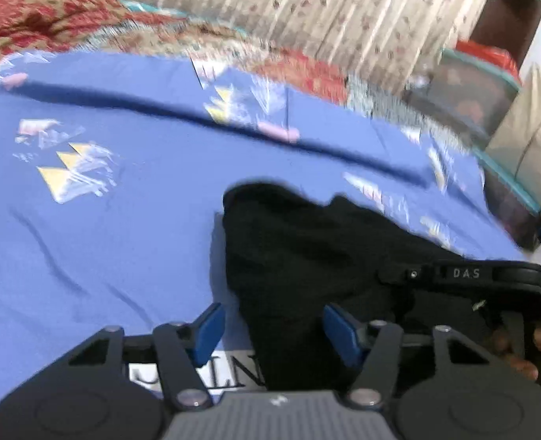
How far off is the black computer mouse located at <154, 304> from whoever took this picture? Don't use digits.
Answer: Not visible.
Give me the depth of point <322, 193>. Don't use digits.
Answer: Forty-four centimetres.
